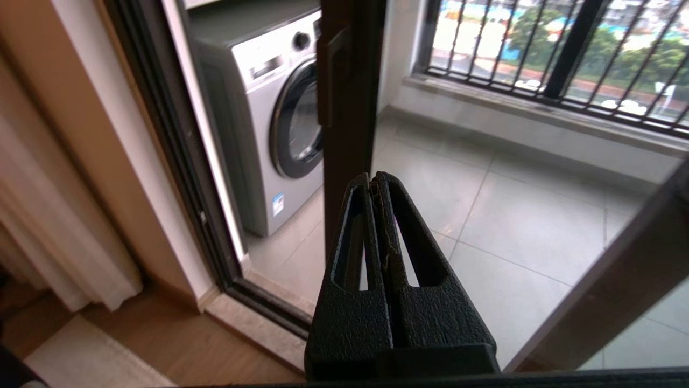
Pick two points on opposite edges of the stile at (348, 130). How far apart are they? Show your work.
Real span ≈ 8.5 cm
Endpoints: (322, 128), (374, 133)
Span in the image = √((374 − 322)² + (133 − 128)²) = 52 px
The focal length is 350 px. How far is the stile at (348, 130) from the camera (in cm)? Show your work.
Distance = focal length × real span / span in the image = 350 × 8.5 / 52 = 57.2 cm
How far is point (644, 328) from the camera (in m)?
1.28
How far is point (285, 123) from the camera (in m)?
1.27
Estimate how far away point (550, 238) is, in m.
1.61
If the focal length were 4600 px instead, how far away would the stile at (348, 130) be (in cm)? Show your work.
Distance = focal length × real span / span in the image = 4600 × 8.5 / 52 = 751.9 cm
